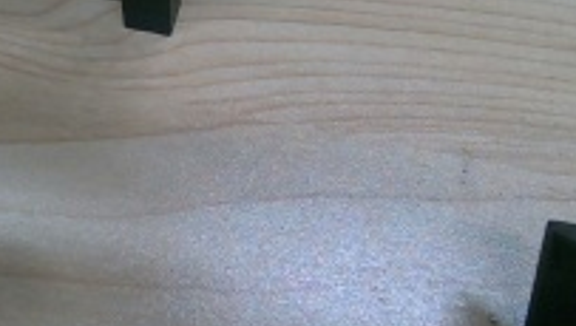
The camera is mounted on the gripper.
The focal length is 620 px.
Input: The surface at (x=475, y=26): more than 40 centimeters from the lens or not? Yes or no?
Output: No.
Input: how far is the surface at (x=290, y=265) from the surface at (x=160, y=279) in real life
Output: 3.0 centimeters
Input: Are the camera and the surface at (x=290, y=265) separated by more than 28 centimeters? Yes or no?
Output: No.
